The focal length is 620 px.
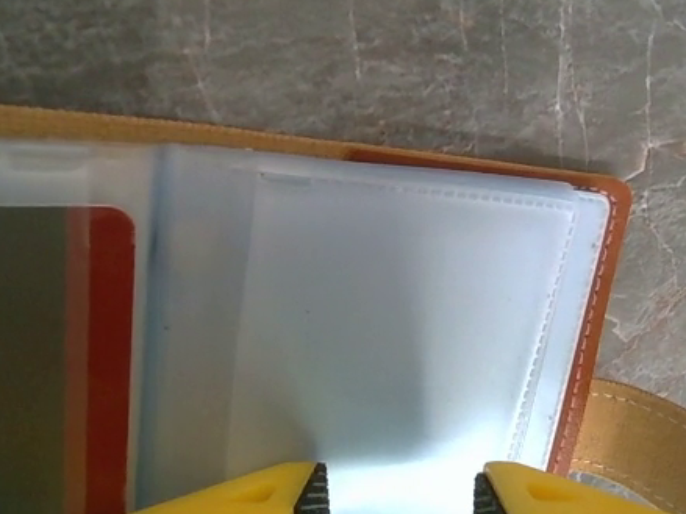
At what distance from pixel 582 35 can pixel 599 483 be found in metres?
0.097

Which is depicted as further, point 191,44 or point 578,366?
point 578,366

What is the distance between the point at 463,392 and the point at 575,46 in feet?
0.198

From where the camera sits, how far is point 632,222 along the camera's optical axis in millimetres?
117

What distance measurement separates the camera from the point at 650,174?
115mm

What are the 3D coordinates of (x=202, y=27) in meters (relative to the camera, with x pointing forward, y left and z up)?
(0.074, 0.016, 0.027)

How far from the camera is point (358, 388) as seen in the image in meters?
0.092

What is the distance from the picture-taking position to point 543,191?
0.316 feet

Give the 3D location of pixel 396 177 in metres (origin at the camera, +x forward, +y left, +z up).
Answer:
(0.084, -0.007, 0.011)

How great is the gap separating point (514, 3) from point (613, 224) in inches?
1.65

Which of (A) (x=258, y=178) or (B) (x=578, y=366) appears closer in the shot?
(A) (x=258, y=178)

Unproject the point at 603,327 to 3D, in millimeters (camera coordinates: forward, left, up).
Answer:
(123, -54, -15)

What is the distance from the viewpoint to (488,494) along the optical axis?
8.3 centimetres

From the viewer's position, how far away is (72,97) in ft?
0.232

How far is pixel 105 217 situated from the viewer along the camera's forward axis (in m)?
0.068

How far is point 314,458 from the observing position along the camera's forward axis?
0.304ft

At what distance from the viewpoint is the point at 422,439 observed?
10.1 cm

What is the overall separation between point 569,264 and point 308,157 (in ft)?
0.170

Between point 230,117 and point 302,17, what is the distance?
1.6 cm

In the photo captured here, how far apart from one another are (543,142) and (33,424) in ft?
0.274

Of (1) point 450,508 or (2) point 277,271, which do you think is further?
(1) point 450,508
